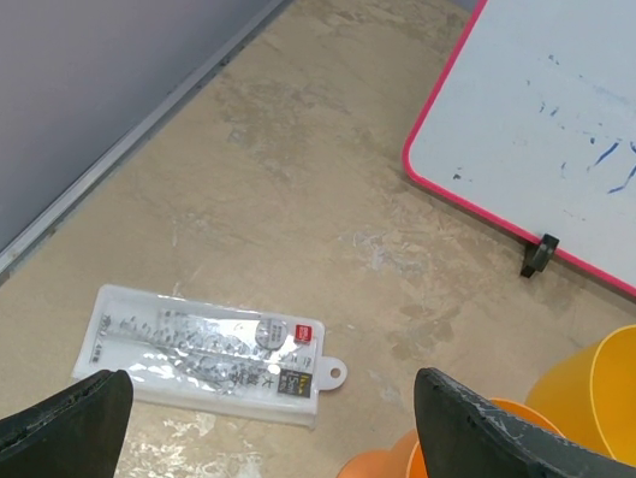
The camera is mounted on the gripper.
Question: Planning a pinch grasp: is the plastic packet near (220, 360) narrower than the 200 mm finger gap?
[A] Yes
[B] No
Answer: [A]

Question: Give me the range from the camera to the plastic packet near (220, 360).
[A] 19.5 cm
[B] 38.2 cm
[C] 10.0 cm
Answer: [B]

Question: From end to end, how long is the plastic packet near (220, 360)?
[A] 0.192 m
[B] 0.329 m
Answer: [A]

